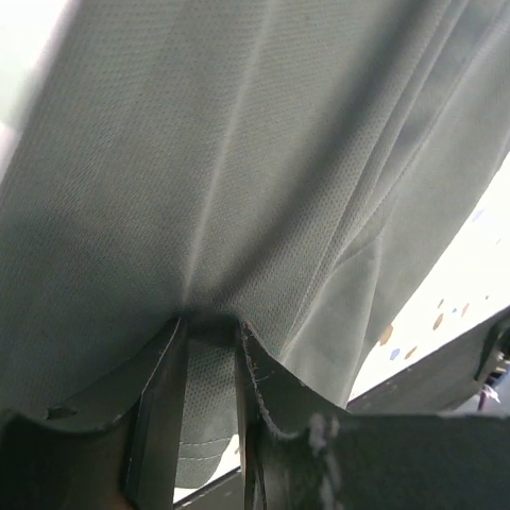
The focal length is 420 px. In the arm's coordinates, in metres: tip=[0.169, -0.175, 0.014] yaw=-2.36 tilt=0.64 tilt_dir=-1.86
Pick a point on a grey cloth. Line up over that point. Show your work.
Grey cloth: pixel (266, 162)
Spot straight below the gripper: (200, 317)
Offset right in the picture ~ 0.029 m
Offset up in the picture ~ 0.053 m
Picture right, in the arm's axes = (cos(yaw), sin(yaw)) = (cos(-2.36), sin(-2.36)) = (-0.710, -0.704)
Picture up, in the arm's axes = (-sin(yaw), cos(yaw)) = (0.704, -0.710)
Move = offset right * picture right + offset up * picture up = 0.029 * (-0.710, -0.704) + 0.053 * (0.704, -0.710) = (0.017, -0.058) m
New position = tip + move = (0.169, -0.175) + (0.017, -0.058) = (0.186, -0.233) m
Distance to move = sqrt(0.017**2 + (-0.058)**2) = 0.060 m
Lined up to begin with (within 0.02 m)? 0.060 >= 0.02, so no
